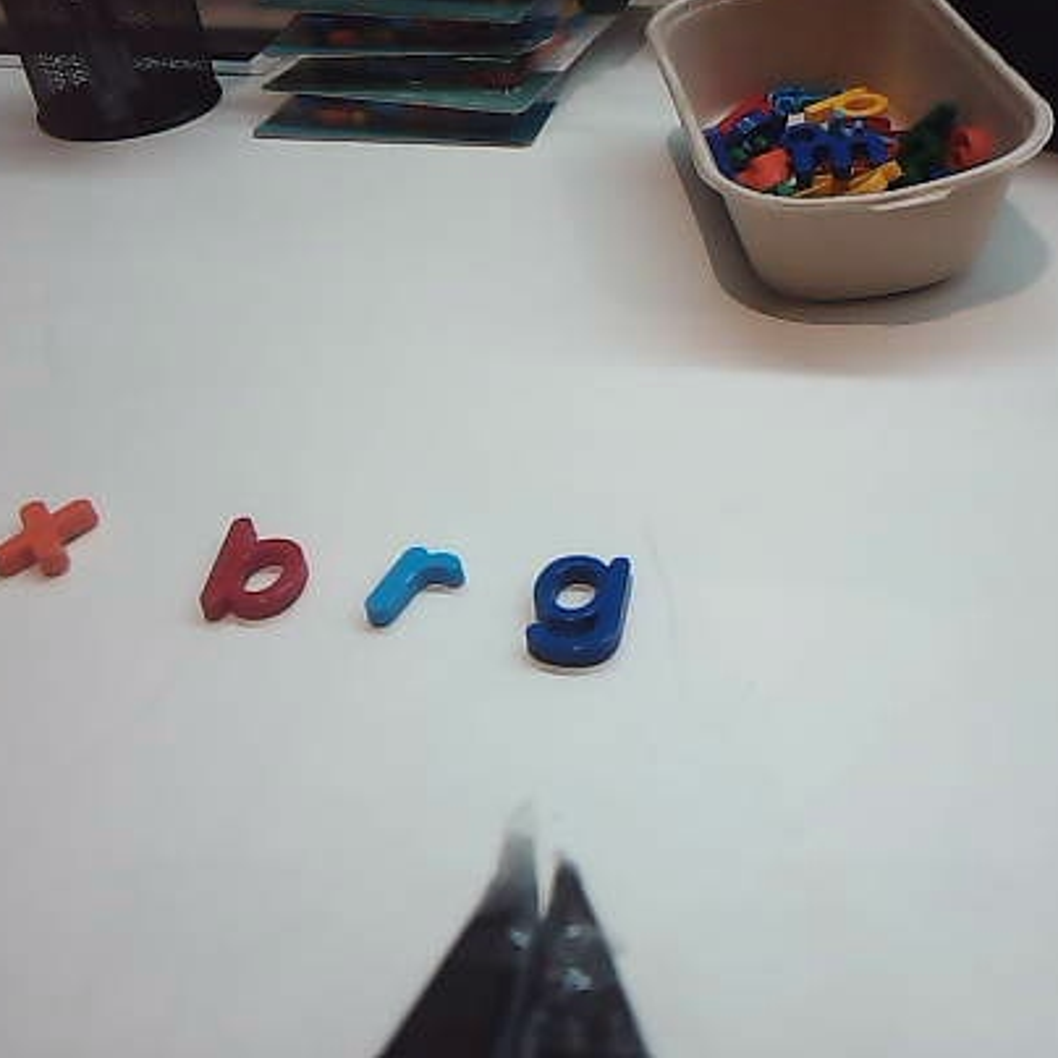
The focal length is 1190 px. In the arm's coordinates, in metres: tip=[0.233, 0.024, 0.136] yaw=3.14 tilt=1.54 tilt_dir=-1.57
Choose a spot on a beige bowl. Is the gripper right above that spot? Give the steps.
Beige bowl: at (873, 247)
Going straight down, the gripper lands: below the picture
Offset right in the picture: about 0.070 m
Offset up in the picture: about 0.285 m
Picture right, in the arm's axes = (cos(yaw), sin(yaw)) = (cos(3.14), sin(3.14)) = (-1.000, 0.002)
Picture up, in the arm's axes = (-sin(yaw), cos(yaw)) = (-0.002, -1.000)
Move = offset right * picture right + offset up * picture up = 0.070 * (-1.000, 0.002) + 0.285 * (-0.002, -1.000) = (-0.071, -0.285) m
Target = tip + move = (0.233, 0.024) + (-0.071, -0.285) = (0.162, -0.261) m
Distance to move = sqrt((-0.071)^2 + (-0.285)^2) = 0.294 m
Lined up (within 0.02 m)? 0.294 >= 0.02, so no
